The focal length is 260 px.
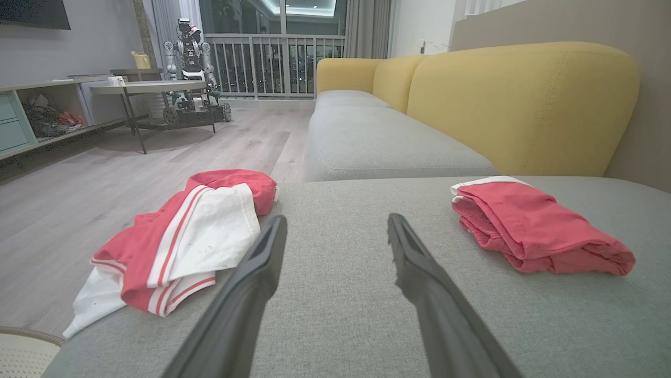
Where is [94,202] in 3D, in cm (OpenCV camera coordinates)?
(-120.5, 1.0, 123.2)

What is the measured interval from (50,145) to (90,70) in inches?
30.36

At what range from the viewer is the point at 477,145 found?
934mm

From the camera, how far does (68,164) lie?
65.90 inches

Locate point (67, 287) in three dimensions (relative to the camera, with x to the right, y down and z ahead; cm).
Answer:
(-84.2, 27.4, 75.9)

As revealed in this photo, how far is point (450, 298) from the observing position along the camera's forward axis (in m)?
0.067

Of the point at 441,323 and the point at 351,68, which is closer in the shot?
the point at 441,323

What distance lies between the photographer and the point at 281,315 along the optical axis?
0.802 ft

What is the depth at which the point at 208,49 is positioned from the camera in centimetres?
284.4

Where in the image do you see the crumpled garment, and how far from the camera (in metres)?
(194,230), 0.294 metres

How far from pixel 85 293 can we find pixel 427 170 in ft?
2.412

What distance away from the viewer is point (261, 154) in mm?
1928

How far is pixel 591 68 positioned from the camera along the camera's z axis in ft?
2.028

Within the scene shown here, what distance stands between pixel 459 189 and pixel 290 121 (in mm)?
2937

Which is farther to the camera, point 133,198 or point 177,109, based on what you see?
point 177,109

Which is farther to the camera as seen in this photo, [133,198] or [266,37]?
[266,37]

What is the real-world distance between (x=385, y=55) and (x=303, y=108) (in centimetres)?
138.2

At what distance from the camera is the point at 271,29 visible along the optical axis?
3.675 metres
